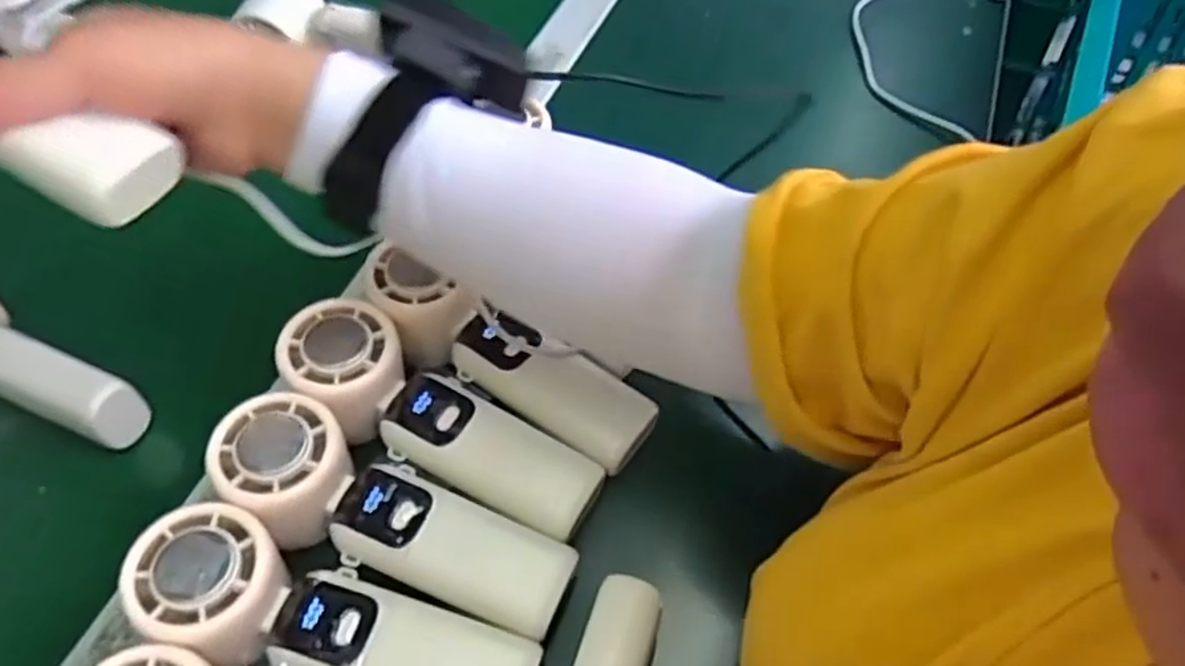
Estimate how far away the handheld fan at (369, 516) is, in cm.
36.4
